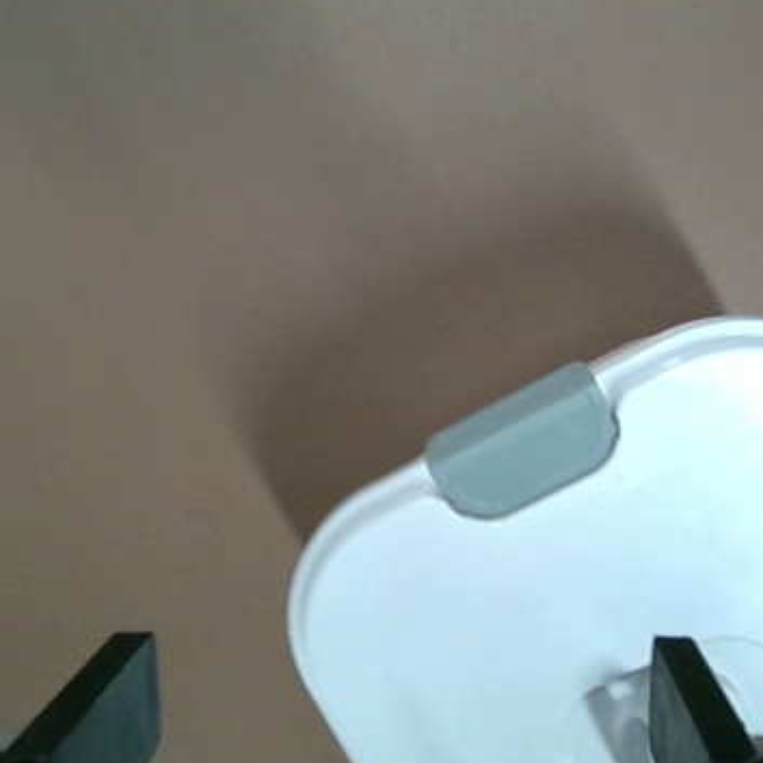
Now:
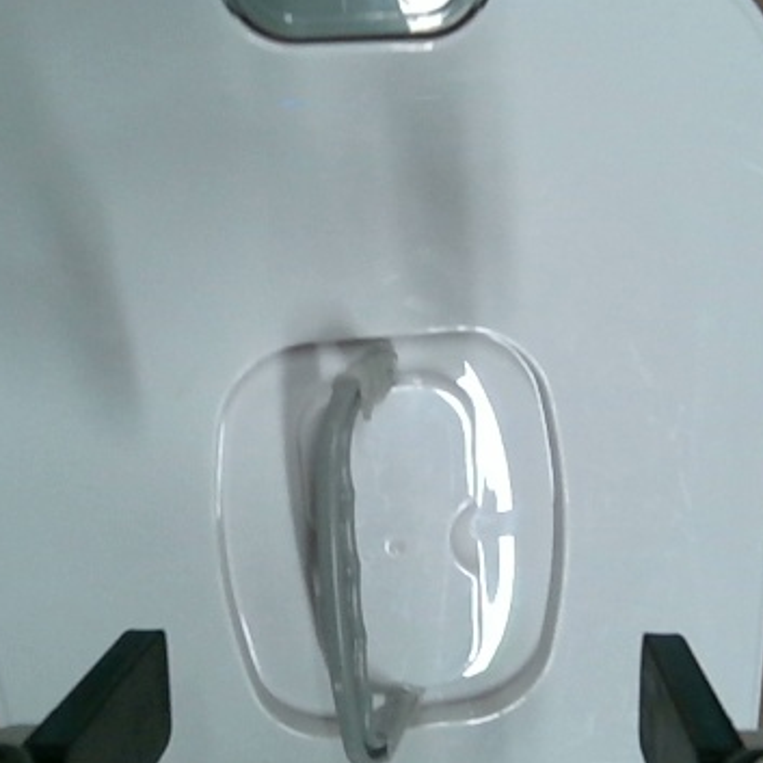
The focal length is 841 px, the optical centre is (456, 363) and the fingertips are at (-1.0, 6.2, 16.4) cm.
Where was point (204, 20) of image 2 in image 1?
[448, 527]
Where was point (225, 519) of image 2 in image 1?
out of view
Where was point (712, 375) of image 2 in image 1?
out of view
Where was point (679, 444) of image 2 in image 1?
out of view
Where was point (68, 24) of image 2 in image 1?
[374, 564]
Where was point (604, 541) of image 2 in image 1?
out of view
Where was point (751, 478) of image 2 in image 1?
out of view
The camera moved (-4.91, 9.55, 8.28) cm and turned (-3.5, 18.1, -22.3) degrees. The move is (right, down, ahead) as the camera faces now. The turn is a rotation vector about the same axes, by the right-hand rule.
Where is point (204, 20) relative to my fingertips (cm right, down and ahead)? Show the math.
Match in image 1: (448, 527)
Lens distortion: small
Corrected for the turn = (448, 527) rotated by (3.5, -18.1, 22.3) degrees = (124, 415)
Shift in y = 415 - 20 = 395 px
Pixels from centre = 415 - 363 = 52 px
Depth = (focal length · move down - pixels from centre · move ahead) / shift = (841 · 9.55 - 52 · 8.28) / 395 = (8031.55 - 430.56) / 395 = 7600.99 / 395 = 19.2 cm
Right of the camera = (x - centre x) · depth / focal length = (204 - 456) · 19.2 / 841 = -5.8 cm
Down from the camera = (y - centre y) · depth / focal length = (20 - 363) · 19.2 / 841 = -7.8 cm
From the fingertips = (right, down, depth) - fingertips = (-5.8, -7.8, 19.2) - (-1.0, 6.2, 16.4) = (-4.8, -14.0, 2.8) cm
Between the fingers? no
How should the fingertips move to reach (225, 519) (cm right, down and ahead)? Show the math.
Match in image 1: out of view, so can't triangulate
Estimated depth ≈ 23.3 cm
Right of the camera = (x - centre x) · depth / focal length = (225 - 456) · 23.3 / 841 = -6.4 cm
Down from the camera = (y - centre y) · depth / focal length = (519 - 363) · 23.3 / 841 = 4.3 cm
From the fingertips = (right, down, depth) - fingertips = (-6.4, 4.3, 23.3) - (-1.0, 6.2, 16.4) = (-5.4, -1.9, 6.9) cm
Between the fingers? no
